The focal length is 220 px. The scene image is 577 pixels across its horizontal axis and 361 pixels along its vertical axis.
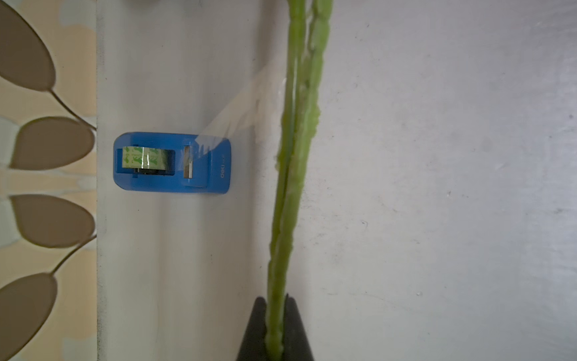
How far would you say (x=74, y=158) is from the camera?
1.037ft

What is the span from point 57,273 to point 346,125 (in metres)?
0.431

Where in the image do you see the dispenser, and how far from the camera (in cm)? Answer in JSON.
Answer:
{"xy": [172, 162], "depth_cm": 20.0}

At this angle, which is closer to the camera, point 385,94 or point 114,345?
point 385,94

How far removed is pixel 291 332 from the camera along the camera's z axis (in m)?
0.072

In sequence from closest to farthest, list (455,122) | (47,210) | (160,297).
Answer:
(455,122) → (160,297) → (47,210)

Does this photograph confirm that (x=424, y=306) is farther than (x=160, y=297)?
No

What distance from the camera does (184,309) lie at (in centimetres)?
24.3

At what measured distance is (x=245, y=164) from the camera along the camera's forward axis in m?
0.209

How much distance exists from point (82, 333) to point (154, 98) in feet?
1.179

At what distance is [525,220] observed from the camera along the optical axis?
0.132 meters

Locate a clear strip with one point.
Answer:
[238, 115]

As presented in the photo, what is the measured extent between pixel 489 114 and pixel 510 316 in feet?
0.359

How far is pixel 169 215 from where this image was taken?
25.2cm

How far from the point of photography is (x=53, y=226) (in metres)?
0.295

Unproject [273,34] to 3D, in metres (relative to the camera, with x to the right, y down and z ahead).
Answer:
(-0.014, -0.120, 0.199)

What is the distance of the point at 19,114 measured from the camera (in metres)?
0.268

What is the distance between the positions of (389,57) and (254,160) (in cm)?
12.7

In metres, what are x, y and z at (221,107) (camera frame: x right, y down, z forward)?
(-0.068, -0.068, 0.221)
